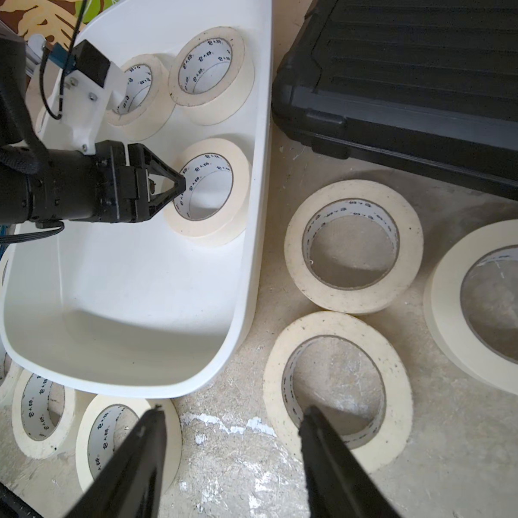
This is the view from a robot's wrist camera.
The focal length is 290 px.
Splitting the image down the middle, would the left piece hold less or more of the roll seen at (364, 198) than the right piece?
less
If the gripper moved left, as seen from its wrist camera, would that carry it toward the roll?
no
